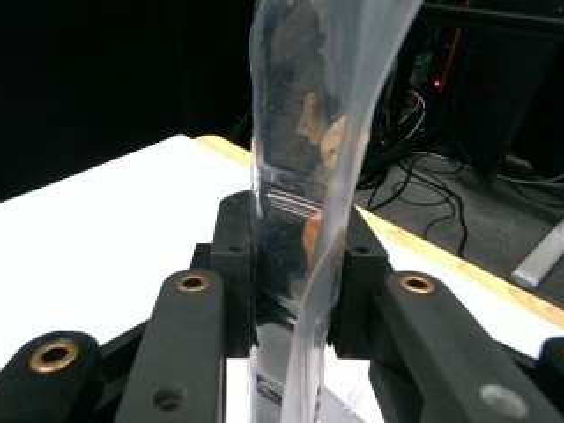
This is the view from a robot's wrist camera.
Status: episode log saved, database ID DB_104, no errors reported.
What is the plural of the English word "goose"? The plural of "goose" is "geese".
Where along the depth axis is the spot at (147, 281), counting from the camera? Report lengths in centimetres. Roughly is fine. Reply in plain English. 32 cm.
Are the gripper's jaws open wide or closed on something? The jaws are closed on the item between them.
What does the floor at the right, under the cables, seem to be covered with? It seems to be covered with grey carpet.
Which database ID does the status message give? The database ID is DB_104.
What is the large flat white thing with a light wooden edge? It looks like a tabletop.
Please report the distance between the lens and the bag at (318, 131). Report lengths in centimetres. Roughly is fine. Reply in plain English. Depth: 7 cm.
Say the depth of the spot at (409, 180). Report lengths in centimetres. Roughly is fine. Reply in plain English. I'd estimate 172 cm.
